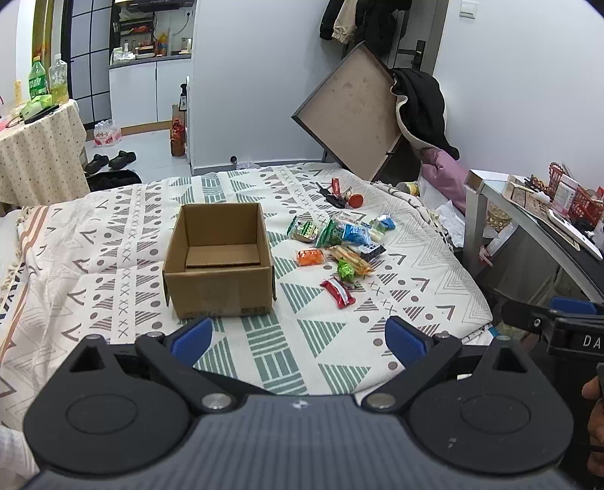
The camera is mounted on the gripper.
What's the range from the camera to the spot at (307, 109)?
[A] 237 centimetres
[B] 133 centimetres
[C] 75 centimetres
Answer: [C] 75 centimetres
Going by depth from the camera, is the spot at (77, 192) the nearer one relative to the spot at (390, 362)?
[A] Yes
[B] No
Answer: [B] No
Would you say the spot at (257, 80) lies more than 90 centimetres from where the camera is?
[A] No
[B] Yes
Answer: [B] Yes
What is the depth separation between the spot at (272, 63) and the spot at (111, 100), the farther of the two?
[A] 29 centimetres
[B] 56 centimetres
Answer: [B] 56 centimetres
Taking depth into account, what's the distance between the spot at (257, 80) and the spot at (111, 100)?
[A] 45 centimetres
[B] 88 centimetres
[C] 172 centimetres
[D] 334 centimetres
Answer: [C] 172 centimetres
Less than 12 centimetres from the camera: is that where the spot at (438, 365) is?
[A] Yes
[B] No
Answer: [A] Yes
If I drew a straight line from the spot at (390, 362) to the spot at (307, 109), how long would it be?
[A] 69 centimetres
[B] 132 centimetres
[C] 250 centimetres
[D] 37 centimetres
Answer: [A] 69 centimetres
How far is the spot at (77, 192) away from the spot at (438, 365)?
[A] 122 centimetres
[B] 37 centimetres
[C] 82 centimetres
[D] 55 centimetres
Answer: [A] 122 centimetres
